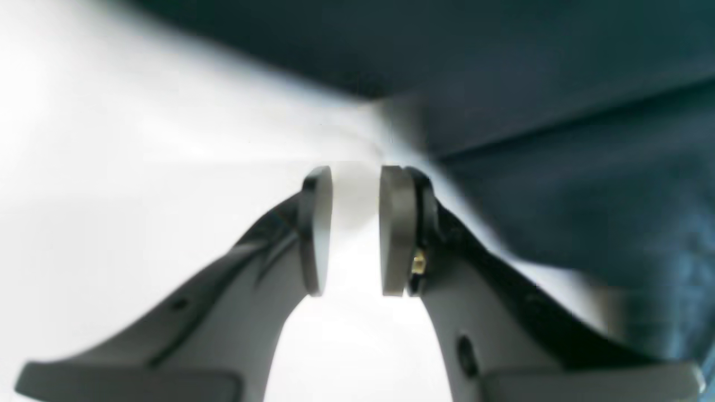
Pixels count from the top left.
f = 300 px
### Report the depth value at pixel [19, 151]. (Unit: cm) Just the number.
11.3

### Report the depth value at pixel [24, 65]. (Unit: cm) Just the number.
10.5

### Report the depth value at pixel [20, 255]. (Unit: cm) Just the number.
12.5

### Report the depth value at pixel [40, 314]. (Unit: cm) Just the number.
13.4

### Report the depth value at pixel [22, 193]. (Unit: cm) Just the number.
11.9

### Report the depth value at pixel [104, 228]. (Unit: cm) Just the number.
12.9

